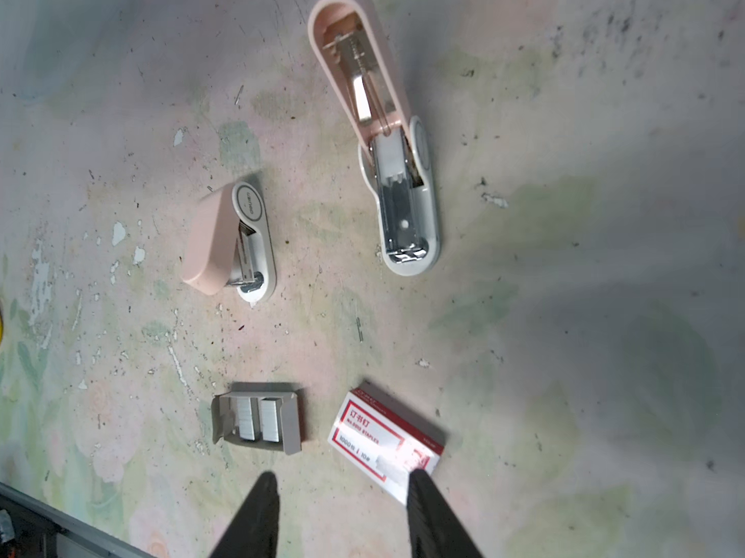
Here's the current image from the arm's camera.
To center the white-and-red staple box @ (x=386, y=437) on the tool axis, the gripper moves 2.5 cm to the right and 4.6 cm down.
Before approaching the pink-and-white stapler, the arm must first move 3.2 cm to the right and 4.9 cm up.
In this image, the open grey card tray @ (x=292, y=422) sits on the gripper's left.
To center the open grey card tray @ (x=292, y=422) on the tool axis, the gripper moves 2.4 cm to the left and 6.1 cm down.
